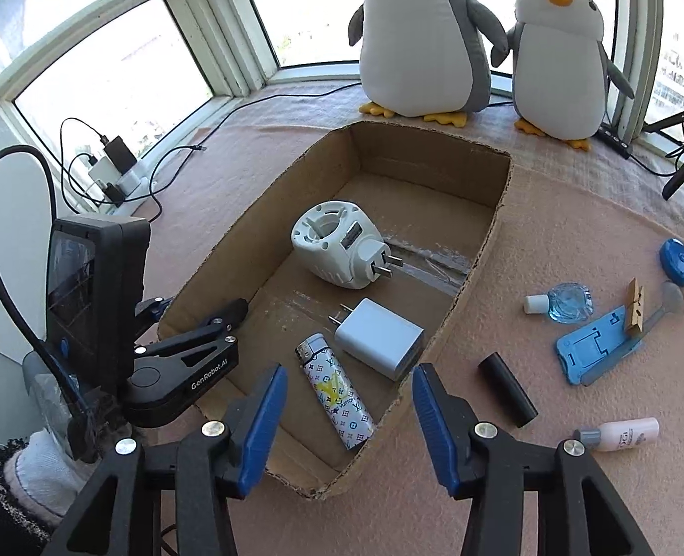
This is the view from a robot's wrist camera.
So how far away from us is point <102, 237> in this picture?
10.3 cm.
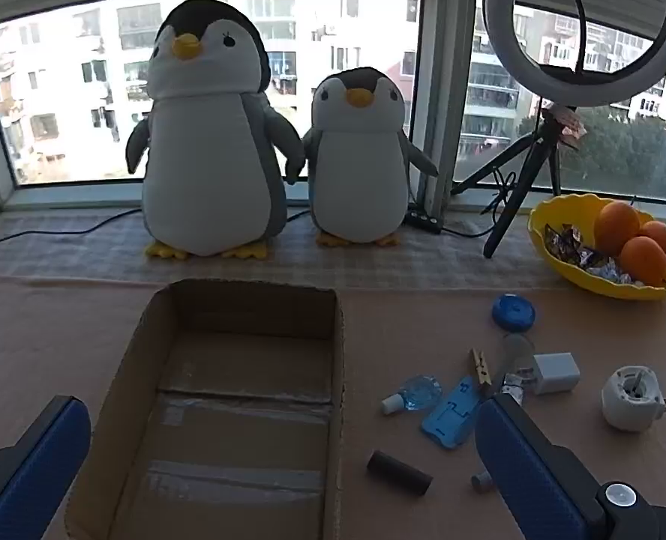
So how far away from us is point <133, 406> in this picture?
33.7 cm.
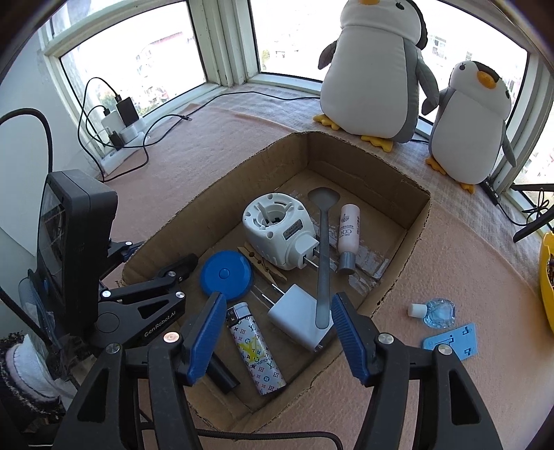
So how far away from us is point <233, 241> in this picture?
22.8 cm.
